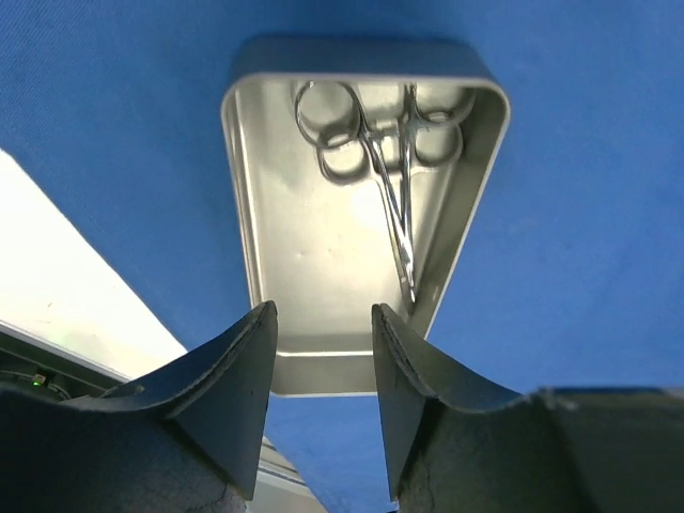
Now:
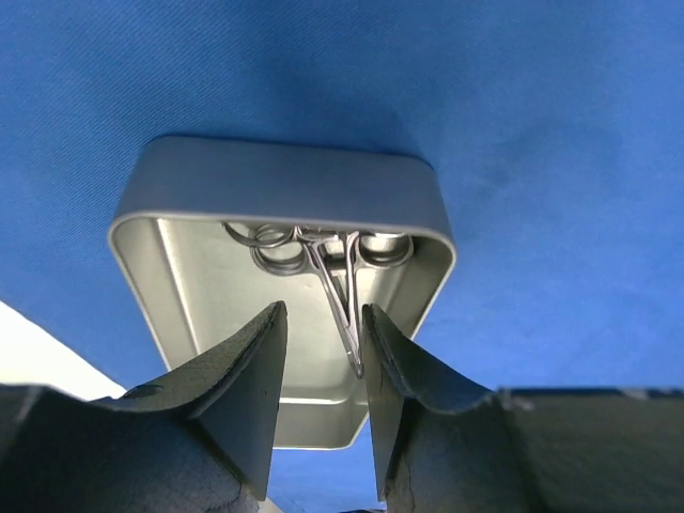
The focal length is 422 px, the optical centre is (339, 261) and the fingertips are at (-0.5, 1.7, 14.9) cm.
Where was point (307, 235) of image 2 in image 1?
[368, 132]
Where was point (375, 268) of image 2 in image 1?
[428, 172]
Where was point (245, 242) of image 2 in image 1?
[313, 143]
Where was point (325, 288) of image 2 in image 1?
[382, 196]
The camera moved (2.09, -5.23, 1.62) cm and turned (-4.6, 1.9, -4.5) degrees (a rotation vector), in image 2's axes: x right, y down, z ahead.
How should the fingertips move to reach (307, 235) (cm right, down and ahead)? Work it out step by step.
In image 1: (368, 132)
Lens distortion: small
With the camera's turn undone = (368, 132) rotated by (4.6, -1.9, 4.5) degrees = (366, 97)
Shift in y = 97 - 235 = -138 px
Pixels from centre = 97 - 261 = -164 px
Depth = (focal length * move down - pixels from centre * move ahead) / shift = (422 * (-5.23) - (-164) * 1.62) / (-138) = (-2207.06 - (-265.68)) / (-138) = -1941.38 / (-138) = 14.1 cm
Right of the camera = (x - centre x) * depth / focal length = (307 - 339) * 14.1 / 422 = -1.1 cm
Down from the camera = (y - centre y) * depth / focal length = (235 - 261) * 14.1 / 422 = -0.9 cm
From the fingertips = (right, down, depth) - fingertips = (-1.1, -0.9, 14.1) - (-0.5, 1.7, 14.9) = (-0.6, -2.6, -0.8) cm
Between the fingers? no
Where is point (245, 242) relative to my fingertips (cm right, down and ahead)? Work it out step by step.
In image 1: (313, 143)
Lens distortion: small
With the camera's turn undone = (313, 143) rotated by (4.6, -1.9, 4.5) degrees = (309, 103)
Shift in y = 103 - 242 = -139 px
Pixels from centre = 103 - 261 = -158 px
Depth = (focal length * move down - pixels from centre * move ahead) / shift = (422 * (-5.23) - (-158) * 1.62) / (-139) = (-2207.06 - (-255.96)) / (-139) = -1951.1 / (-139) = 14.0 cm
Right of the camera = (x - centre x) * depth / focal length = (245 - 339) * 14.0 / 422 = -3.1 cm
Down from the camera = (y - centre y) * depth / focal length = (242 - 261) * 14.0 / 422 = -0.6 cm
From the fingertips = (right, down, depth) - fingertips = (-3.1, -0.6, 14.0) - (-0.5, 1.7, 14.9) = (-2.6, -2.3, -0.9) cm
Between the fingers? no
